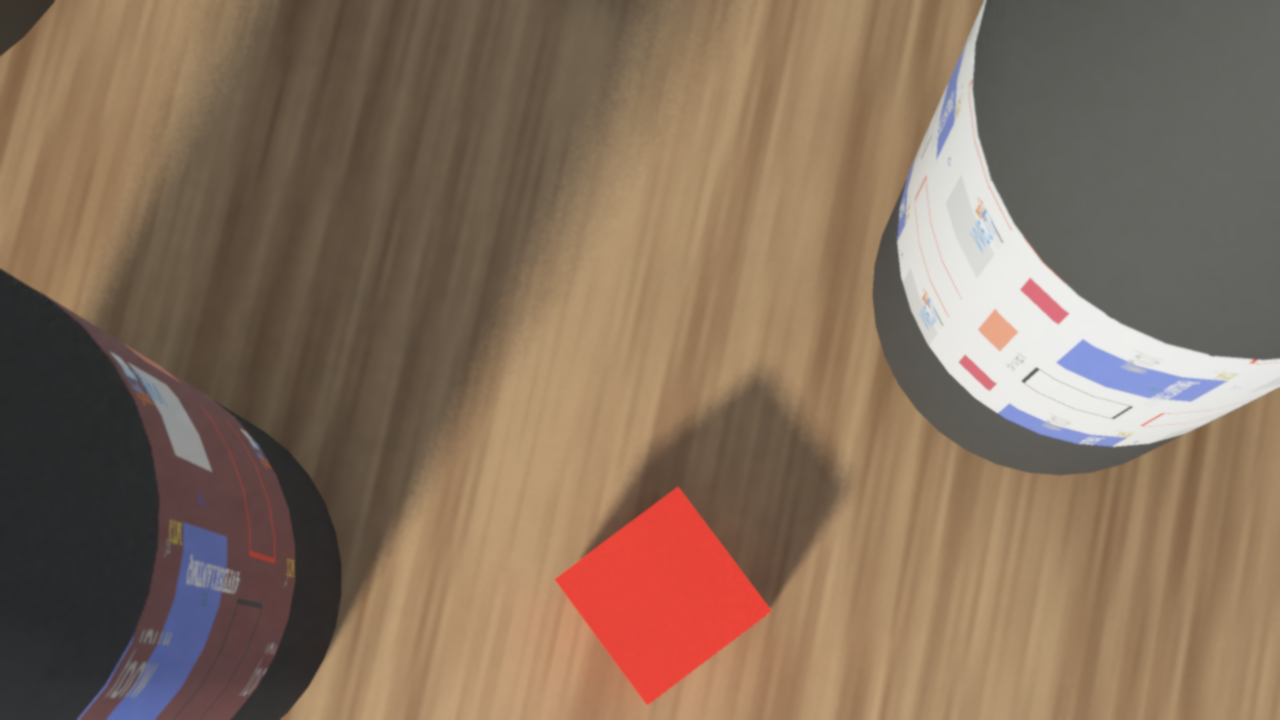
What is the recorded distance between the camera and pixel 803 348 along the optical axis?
32.9 centimetres

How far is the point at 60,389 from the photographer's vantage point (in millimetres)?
187

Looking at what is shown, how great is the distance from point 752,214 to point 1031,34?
5.69 inches

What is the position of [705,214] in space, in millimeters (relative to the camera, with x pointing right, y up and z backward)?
(11, 24, -333)

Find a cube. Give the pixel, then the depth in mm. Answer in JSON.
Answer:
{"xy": [662, 596], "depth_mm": 299}

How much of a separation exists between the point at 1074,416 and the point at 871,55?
0.310 ft

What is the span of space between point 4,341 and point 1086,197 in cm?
10.2

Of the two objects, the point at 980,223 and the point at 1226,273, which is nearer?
the point at 1226,273

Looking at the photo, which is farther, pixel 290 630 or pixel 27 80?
pixel 27 80

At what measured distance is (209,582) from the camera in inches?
9.23

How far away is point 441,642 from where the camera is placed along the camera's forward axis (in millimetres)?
322

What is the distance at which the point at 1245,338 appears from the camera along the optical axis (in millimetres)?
200

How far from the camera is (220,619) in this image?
0.244 metres

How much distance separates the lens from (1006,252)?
223 millimetres

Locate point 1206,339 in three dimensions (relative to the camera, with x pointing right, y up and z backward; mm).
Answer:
(58, 2, -205)

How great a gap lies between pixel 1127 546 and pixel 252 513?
14.4 centimetres

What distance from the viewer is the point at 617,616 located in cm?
29.9

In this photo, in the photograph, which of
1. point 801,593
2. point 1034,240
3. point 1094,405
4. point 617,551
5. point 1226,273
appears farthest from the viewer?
point 801,593
